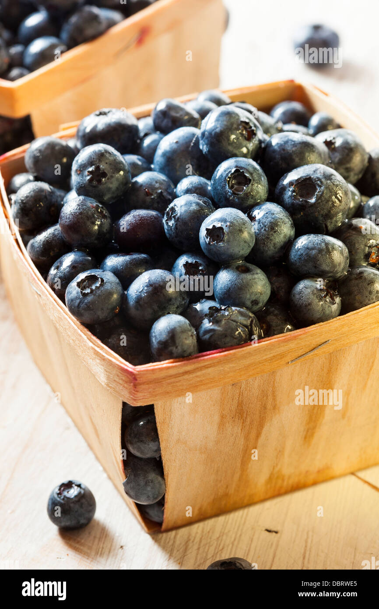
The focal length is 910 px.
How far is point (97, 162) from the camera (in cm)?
22.4
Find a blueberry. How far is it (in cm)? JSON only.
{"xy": [314, 198], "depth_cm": 21.8}
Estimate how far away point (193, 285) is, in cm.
21.0
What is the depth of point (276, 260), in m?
0.22
